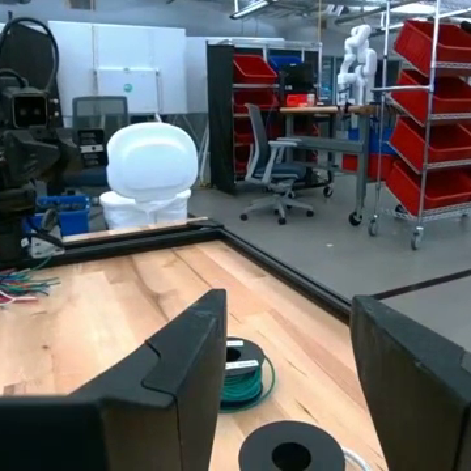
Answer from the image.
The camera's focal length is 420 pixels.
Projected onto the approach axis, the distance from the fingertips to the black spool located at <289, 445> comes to 12 centimeters.
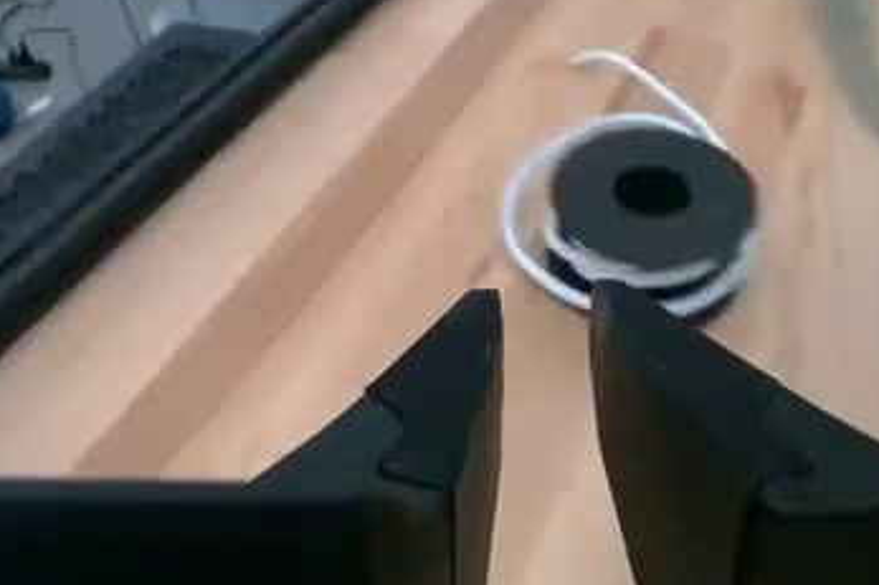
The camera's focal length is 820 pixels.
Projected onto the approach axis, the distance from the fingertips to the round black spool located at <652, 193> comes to 16 centimeters.
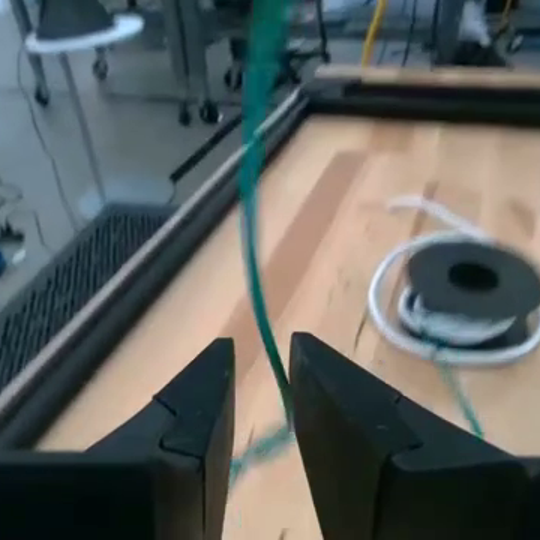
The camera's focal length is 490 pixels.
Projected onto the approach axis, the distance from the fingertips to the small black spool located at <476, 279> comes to 15 centimeters.
